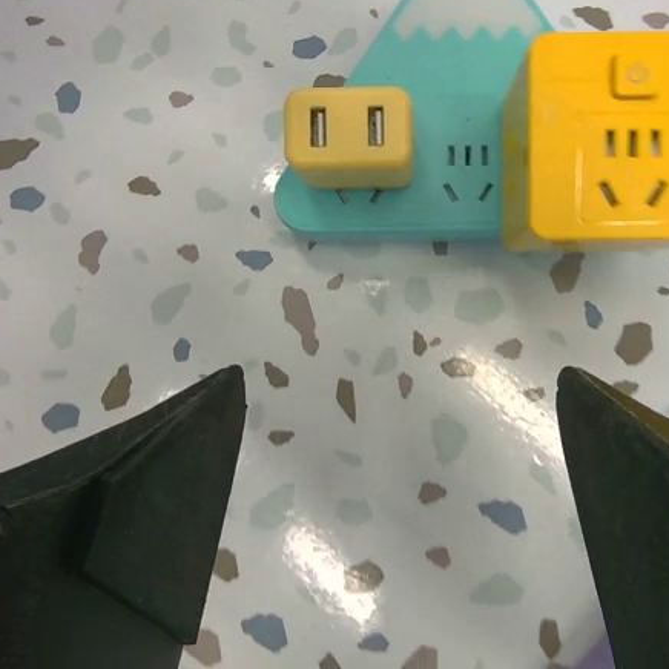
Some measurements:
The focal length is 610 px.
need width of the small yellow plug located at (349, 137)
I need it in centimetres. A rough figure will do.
4 centimetres
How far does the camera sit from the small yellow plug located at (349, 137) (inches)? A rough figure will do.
7 inches
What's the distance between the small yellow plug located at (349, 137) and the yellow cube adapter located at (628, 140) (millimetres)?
82 millimetres
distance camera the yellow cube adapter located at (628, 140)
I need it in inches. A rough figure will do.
7 inches
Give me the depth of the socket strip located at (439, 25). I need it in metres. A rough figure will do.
0.23 metres
